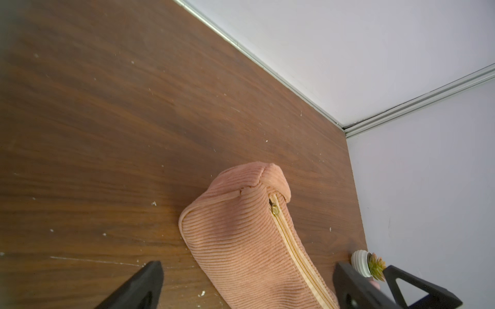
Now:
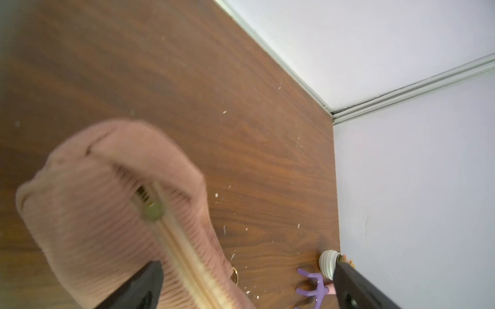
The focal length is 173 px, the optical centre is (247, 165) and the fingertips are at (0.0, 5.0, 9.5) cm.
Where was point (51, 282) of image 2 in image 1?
[189, 267]
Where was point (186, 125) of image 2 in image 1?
[245, 154]
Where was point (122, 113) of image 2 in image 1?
[210, 151]
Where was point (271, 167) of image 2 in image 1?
[303, 180]
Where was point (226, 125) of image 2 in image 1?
[269, 151]
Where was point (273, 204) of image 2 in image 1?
[308, 211]
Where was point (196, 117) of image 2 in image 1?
[250, 147]
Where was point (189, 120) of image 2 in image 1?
[247, 150]
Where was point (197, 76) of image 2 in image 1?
[247, 117]
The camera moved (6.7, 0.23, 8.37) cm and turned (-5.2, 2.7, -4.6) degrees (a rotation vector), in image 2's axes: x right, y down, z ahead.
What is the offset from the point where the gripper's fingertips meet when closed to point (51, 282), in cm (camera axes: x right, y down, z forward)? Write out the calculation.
In image 1: (189, 267)
Lens distortion: small
Corrected for the turn = (189, 267) rotated by (5.2, -2.7, 4.6) degrees = (176, 243)
Parallax in x = 176 − 51 = 125 px
Pixels from centre = 176 − 247 = -71 px
Depth = (focal length × move right − pixels from centre × move ahead) ÷ parallax = (173 × 6.7 − (-71) × 8.37) ÷ 125 = (1159.1 − (-594.27)) ÷ 125 = 1753.37 ÷ 125 = 14.0 cm
Right of the camera ≈ -16.0 cm
Down from the camera ≈ 8.9 cm
From the fingertips = (right, down, depth) − fingertips = (-16.0, 8.9, 14.0) − (0.0, 5.0, 9.5) = (-16.0, 3.9, 4.5) cm
Between the fingers? no
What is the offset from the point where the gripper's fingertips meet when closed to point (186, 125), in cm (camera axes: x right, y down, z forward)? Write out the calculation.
In image 1: (245, 154)
Lens distortion: small
Corrected for the turn = (245, 154) rotated by (5.2, -2.7, 4.6) degrees = (238, 138)
Parallax in x = 238 − 186 = 52 px
Pixels from centre = 238 − 247 = -9 px
Depth = (focal length × move right − pixels from centre × move ahead) ÷ parallax = (173 × 6.7 − (-9) × 8.37) ÷ 52 = (1159.1 − (-75.33)) ÷ 52 = 1234.43 ÷ 52 = 23.7 cm
Right of the camera ≈ -8.4 cm
Down from the camera ≈ -5.2 cm
From the fingertips = (right, down, depth) − fingertips = (-8.4, -5.2, 23.7) − (0.0, 5.0, 9.5) = (-8.4, -10.2, 14.2) cm
Between the fingers? no
